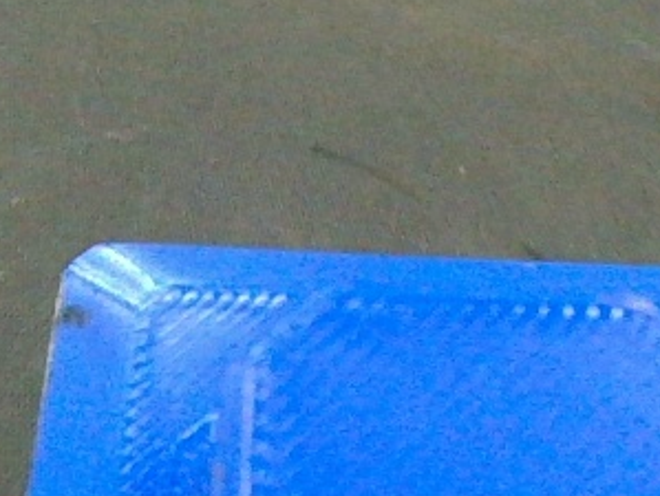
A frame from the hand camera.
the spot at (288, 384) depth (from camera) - 6.6 centimetres.
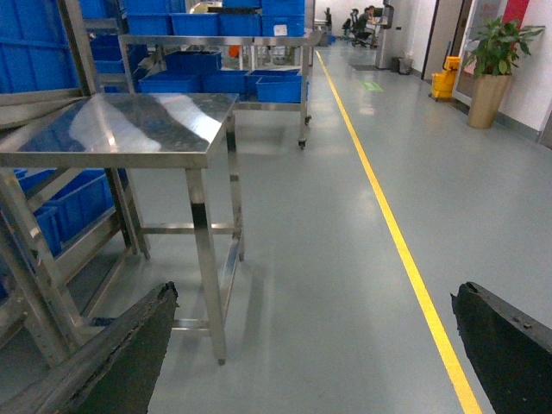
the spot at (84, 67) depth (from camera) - 123.7 centimetres.
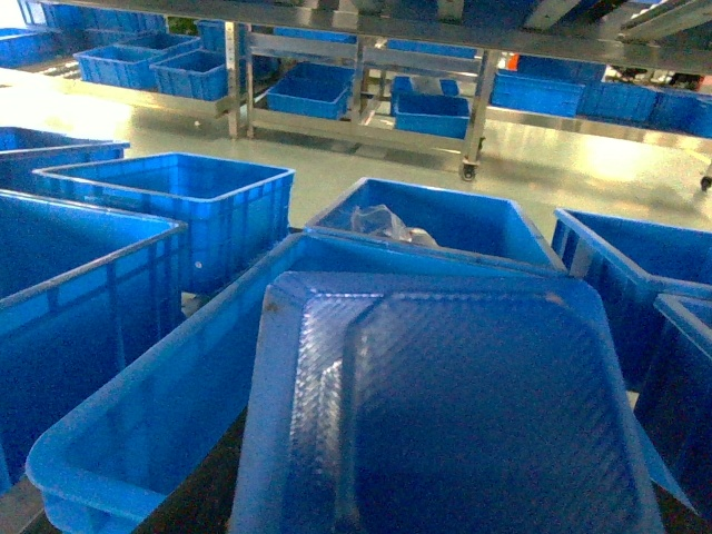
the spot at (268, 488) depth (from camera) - 6.8 centimetres.
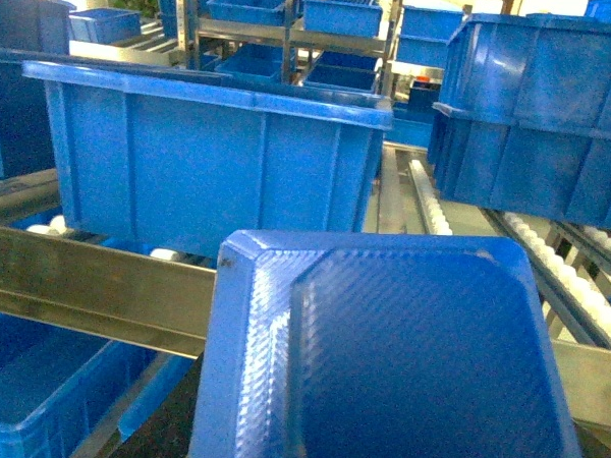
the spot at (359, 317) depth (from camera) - 7.0 centimetres.
